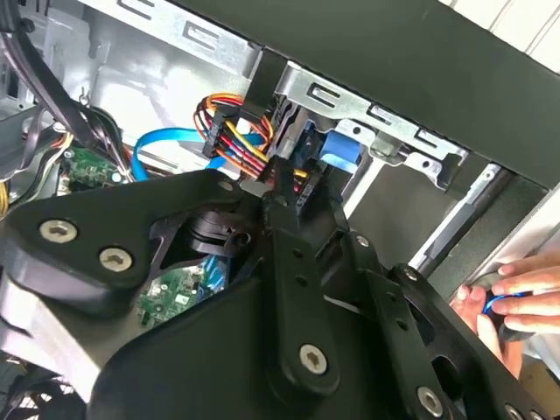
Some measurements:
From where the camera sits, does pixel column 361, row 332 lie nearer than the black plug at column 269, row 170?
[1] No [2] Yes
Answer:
2
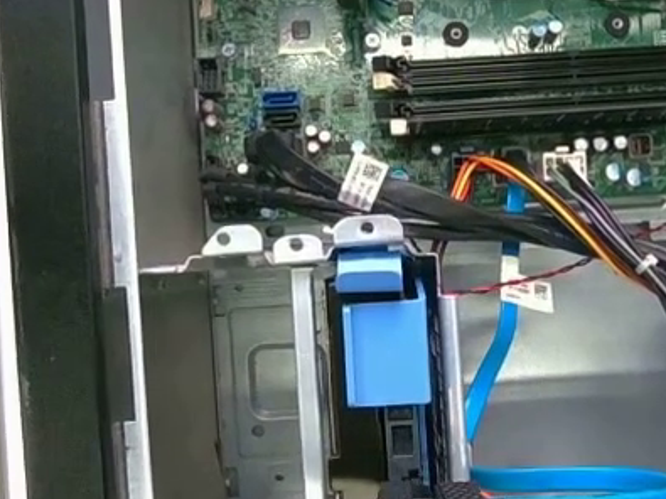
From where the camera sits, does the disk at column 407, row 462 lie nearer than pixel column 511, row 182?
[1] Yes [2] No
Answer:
1
